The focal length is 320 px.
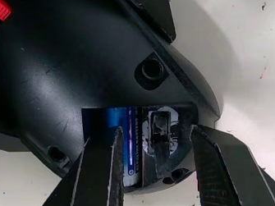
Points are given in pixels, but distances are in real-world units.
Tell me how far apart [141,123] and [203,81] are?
27 mm

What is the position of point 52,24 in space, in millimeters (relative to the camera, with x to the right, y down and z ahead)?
(-26, -24, 98)

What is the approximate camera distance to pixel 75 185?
6.7cm

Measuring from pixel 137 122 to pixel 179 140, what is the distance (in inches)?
0.60

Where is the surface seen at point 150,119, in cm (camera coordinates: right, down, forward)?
(0.4, 0.5, 10.7)

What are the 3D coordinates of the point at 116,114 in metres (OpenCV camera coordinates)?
(-0.007, 0.004, 0.107)

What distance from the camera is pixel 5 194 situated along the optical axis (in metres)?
0.140

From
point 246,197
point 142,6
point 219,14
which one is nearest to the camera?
point 246,197

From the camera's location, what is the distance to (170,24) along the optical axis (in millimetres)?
105

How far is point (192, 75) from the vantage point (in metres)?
0.104

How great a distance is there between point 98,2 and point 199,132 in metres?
0.049

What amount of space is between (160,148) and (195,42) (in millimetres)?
41

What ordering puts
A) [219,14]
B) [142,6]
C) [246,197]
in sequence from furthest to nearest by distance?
1. [219,14]
2. [142,6]
3. [246,197]

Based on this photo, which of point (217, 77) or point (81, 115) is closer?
point (81, 115)

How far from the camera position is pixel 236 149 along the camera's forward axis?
7.8 centimetres

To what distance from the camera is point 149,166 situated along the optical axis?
4.37 inches

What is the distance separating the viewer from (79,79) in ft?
0.326

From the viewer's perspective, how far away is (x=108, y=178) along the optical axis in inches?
2.74

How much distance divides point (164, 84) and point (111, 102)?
0.056 ft

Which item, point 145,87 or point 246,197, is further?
point 145,87

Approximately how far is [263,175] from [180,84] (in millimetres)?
38

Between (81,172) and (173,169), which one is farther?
(173,169)

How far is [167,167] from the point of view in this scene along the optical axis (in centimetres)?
11.1
